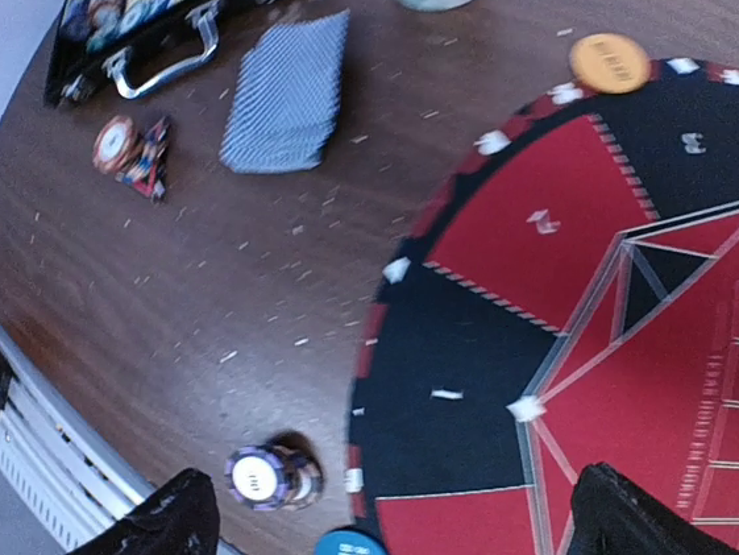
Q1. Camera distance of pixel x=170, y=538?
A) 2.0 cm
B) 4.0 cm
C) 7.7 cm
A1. C

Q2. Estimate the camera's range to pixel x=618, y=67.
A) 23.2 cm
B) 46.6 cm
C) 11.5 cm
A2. A

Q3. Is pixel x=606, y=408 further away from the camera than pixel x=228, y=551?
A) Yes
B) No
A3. B

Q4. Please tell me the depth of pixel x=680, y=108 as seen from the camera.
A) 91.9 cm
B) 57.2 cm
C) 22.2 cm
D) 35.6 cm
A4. C

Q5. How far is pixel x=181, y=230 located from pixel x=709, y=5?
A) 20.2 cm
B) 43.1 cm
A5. B

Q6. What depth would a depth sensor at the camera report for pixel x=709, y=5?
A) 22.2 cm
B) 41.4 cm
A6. A

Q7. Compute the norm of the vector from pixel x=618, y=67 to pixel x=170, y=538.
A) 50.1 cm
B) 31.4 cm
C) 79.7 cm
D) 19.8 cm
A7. B

